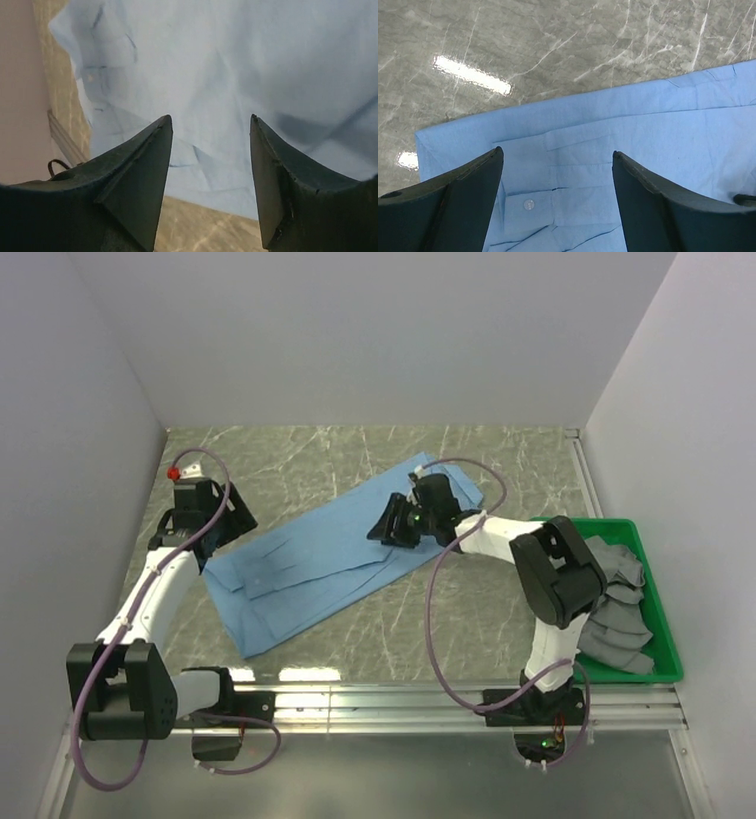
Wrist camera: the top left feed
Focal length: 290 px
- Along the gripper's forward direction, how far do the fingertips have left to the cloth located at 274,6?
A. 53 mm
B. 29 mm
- A. 53 mm
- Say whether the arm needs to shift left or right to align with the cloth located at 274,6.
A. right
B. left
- A. right
